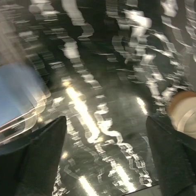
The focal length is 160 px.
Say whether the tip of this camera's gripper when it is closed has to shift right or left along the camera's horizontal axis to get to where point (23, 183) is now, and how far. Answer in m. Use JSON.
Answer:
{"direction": "left", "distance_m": 0.042}

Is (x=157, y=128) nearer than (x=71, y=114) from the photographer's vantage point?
Yes

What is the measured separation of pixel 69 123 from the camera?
339 mm

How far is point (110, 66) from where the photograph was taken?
0.291m

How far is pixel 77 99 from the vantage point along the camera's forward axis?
31.9 centimetres

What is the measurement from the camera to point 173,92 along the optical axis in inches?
11.57

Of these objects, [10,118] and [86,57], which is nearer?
[10,118]

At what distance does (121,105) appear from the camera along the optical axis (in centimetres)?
31.4

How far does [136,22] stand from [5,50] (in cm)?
23.8

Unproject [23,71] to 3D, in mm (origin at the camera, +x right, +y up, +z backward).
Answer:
(-130, 47, -289)

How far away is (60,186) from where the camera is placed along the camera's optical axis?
40.4 cm

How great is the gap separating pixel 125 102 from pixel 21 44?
219 mm

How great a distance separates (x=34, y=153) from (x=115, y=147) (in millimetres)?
282

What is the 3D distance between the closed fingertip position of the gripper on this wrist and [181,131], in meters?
0.149

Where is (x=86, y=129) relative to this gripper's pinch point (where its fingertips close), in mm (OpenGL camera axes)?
(-32, -47, -192)

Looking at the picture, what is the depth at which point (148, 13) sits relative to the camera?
0.256m

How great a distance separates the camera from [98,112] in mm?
324

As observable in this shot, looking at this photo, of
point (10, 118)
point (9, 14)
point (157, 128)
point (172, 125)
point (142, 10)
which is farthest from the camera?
point (172, 125)

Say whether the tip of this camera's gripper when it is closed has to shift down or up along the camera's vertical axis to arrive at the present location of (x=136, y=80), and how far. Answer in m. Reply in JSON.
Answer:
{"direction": "up", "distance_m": 0.053}

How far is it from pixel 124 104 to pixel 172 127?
0.370 feet

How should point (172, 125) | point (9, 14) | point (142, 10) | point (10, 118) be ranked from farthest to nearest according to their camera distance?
point (172, 125) > point (9, 14) > point (142, 10) > point (10, 118)

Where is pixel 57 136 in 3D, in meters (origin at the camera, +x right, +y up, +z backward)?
(-0.031, -0.029, -0.123)

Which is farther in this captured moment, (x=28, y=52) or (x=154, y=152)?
(x=28, y=52)

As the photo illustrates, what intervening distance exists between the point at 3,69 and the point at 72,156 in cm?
22.8

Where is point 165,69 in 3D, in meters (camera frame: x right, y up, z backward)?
(0.123, 0.051, -0.282)

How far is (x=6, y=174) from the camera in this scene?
63 mm

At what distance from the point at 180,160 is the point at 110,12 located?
0.253m
